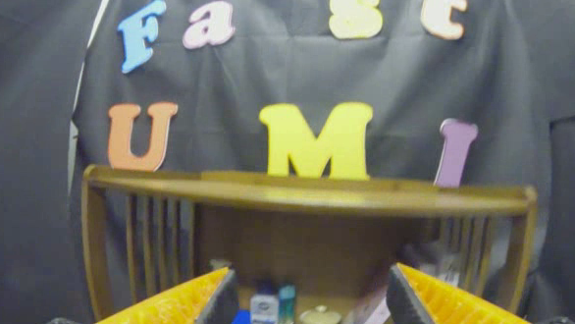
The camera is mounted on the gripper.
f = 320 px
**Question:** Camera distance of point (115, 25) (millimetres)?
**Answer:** 1172 mm

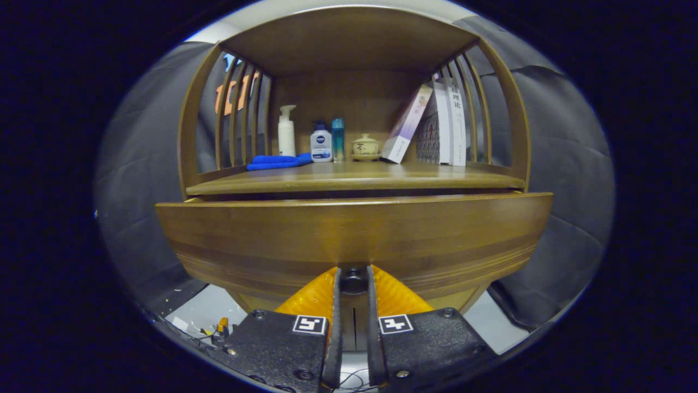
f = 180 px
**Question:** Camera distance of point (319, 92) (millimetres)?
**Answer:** 455 mm

